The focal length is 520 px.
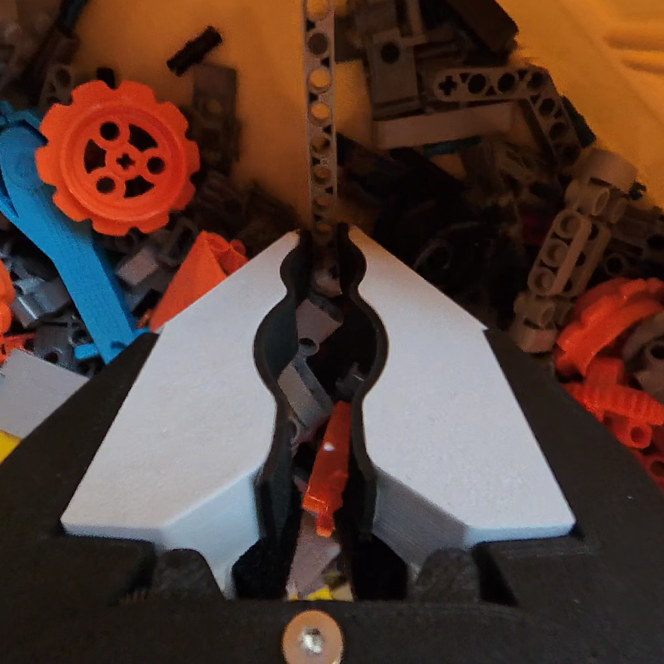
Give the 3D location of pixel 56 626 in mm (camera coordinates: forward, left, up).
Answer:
(58, 29, -30)

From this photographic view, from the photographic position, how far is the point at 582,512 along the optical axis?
2.69 inches

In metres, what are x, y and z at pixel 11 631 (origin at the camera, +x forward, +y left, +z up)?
(0.058, 0.033, -0.031)

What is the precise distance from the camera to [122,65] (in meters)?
0.139

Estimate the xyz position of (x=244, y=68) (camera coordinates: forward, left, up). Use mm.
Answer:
(138, 24, 74)

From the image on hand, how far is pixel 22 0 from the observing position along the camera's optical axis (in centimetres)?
11.1

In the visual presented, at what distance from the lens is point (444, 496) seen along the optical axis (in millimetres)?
70

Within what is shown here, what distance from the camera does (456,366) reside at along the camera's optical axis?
8.9cm

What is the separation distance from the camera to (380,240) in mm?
152

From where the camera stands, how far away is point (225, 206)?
0.491 ft

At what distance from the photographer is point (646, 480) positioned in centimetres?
7.2

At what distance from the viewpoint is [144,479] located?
7.2 centimetres
